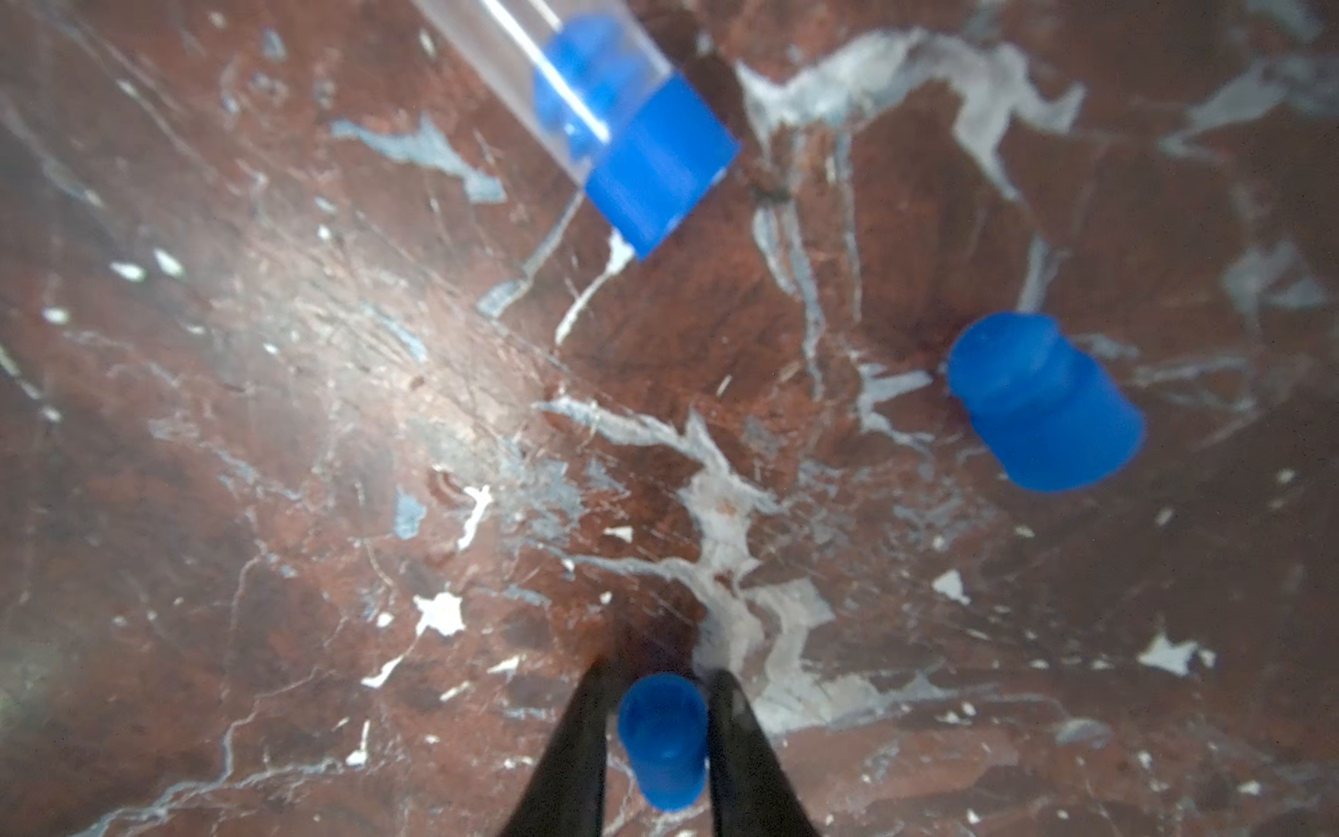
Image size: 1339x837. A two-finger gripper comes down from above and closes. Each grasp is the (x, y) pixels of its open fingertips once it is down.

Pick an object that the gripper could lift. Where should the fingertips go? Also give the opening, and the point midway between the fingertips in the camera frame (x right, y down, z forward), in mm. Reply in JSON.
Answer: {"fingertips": [[893, 465], [1134, 287]], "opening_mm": 37, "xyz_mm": [51, -5, 68]}

